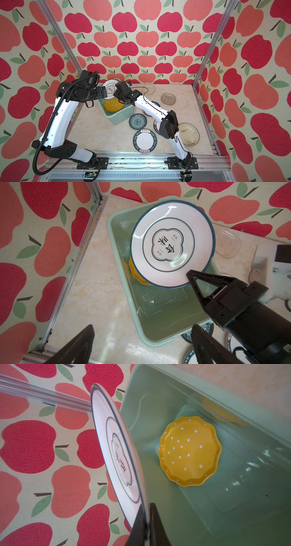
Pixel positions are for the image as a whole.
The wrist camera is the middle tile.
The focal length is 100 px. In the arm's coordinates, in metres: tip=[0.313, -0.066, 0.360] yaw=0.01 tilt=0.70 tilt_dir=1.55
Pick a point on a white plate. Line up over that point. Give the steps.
White plate: pixel (171, 245)
Spot straight below the gripper: (140, 304)
Error right in the picture ≈ 0.070 m
Error up in the picture ≈ 0.135 m
Picture right, in the arm's axes = (cos(yaw), sin(yaw)) = (cos(0.01), sin(0.01)) = (1.000, 0.010)
Picture up, in the arm's axes = (-sin(yaw), cos(yaw)) = (-0.010, 1.000)
Move = error right × picture right + error up × picture up = 0.070 × (1.000, 0.010) + 0.135 × (-0.010, 1.000) = (0.069, 0.136) m
Goal = tip + move = (0.313, -0.066) + (0.069, 0.136) = (0.382, 0.070) m
Distance to move = √(0.069² + 0.136²) = 0.153 m
Lined up already (within 0.02 m)? 0.153 ≥ 0.02, so no
